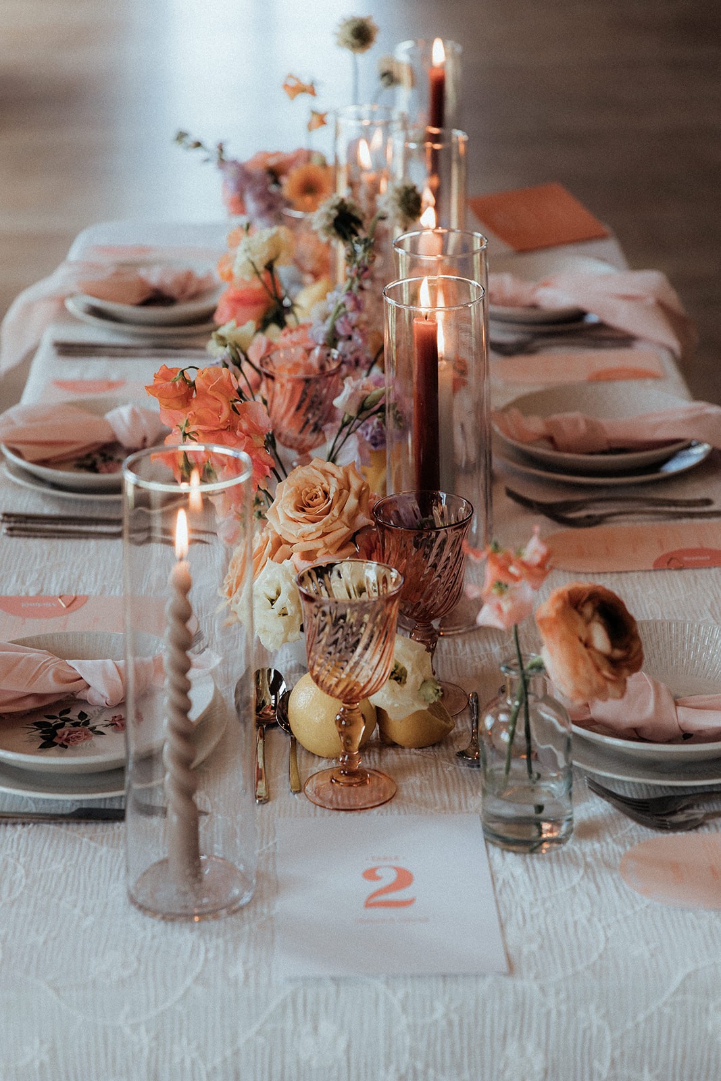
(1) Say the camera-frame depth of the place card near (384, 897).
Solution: 1213 millimeters
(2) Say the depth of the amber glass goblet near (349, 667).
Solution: 1250 millimeters
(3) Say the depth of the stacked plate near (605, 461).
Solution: 1773 millimeters
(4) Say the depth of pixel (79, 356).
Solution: 2112 millimeters
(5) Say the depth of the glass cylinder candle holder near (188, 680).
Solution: 1169 millimeters
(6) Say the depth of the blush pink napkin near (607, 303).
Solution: 2179 millimeters
